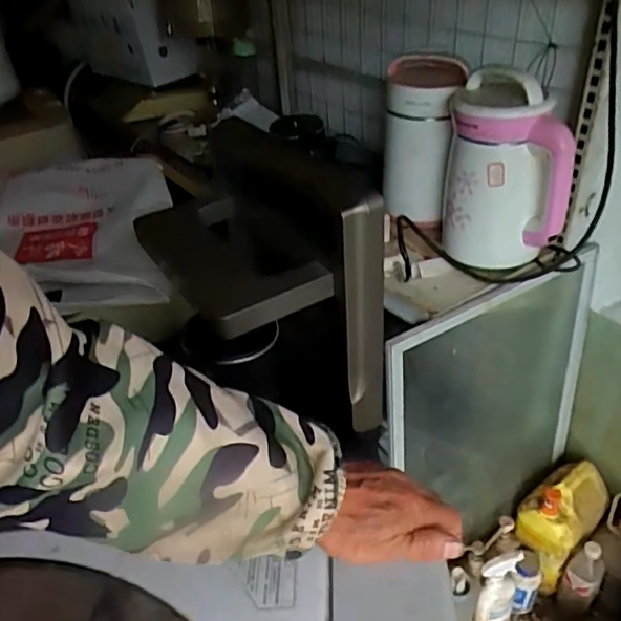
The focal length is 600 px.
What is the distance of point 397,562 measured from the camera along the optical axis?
44.4cm

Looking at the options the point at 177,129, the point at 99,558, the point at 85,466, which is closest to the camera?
the point at 85,466

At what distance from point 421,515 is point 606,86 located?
2.344 ft

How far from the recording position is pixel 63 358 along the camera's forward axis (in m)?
0.340

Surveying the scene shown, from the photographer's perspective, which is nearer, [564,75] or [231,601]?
[231,601]

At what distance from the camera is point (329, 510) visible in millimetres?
417

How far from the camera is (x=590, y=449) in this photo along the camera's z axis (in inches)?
49.46

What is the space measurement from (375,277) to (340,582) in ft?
1.018

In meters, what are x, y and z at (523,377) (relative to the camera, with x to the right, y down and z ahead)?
(0.426, 0.133, 1.191)

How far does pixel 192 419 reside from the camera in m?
0.388

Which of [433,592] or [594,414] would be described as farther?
[594,414]

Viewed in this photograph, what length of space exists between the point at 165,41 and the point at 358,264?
100.5 centimetres

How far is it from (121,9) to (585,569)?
1568mm

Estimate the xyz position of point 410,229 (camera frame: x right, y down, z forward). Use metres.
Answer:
(0.173, -0.140, 1.028)

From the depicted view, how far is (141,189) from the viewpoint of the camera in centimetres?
100.3

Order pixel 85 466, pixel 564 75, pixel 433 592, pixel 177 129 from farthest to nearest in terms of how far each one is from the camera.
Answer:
pixel 177 129 > pixel 564 75 > pixel 433 592 > pixel 85 466

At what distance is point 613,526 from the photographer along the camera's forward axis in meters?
1.187

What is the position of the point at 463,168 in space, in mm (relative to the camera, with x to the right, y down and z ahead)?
(231, -215, 901)

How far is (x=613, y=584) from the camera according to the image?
4.077 feet

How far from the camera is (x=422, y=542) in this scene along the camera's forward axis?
0.447 m

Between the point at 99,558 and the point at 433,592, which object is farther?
the point at 99,558

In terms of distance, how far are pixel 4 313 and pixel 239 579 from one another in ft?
0.881

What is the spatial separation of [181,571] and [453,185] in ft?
2.302
